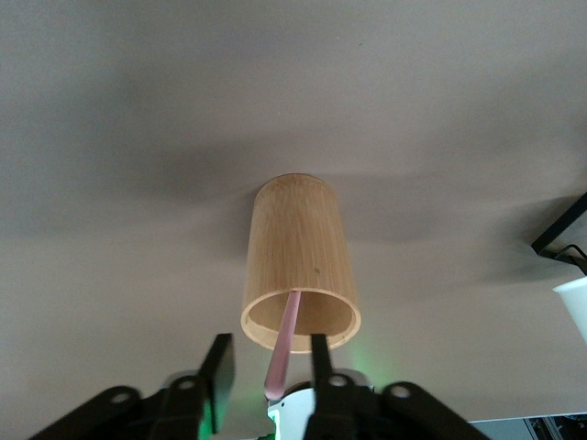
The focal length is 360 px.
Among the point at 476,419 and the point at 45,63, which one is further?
the point at 476,419

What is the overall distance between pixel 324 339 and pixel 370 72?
198 millimetres

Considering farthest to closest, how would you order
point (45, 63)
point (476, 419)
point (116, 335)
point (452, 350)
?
point (476, 419)
point (452, 350)
point (116, 335)
point (45, 63)

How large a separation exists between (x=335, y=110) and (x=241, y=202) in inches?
4.78

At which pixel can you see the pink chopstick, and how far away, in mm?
(282, 354), 177 mm

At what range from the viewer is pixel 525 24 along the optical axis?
0.240m

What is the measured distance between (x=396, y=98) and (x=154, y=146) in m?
0.199

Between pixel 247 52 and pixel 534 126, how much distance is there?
239mm

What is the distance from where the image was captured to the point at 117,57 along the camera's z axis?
0.248 metres

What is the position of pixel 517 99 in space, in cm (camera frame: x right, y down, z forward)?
(17.4, -9.6, 27.6)

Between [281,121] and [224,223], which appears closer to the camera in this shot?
[281,121]

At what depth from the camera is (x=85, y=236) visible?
0.358m

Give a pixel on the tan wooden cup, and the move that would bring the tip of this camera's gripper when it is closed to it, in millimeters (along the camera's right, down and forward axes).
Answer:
(299, 252), offset (13, -37, 92)

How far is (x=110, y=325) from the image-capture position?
46.4 centimetres

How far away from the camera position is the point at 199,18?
9.18 inches

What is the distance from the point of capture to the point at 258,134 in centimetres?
29.0

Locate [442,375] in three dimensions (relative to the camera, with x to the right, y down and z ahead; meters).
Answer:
(0.243, 0.255, 0.583)

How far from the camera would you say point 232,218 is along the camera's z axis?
0.349 meters

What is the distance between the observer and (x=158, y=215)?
0.343 meters
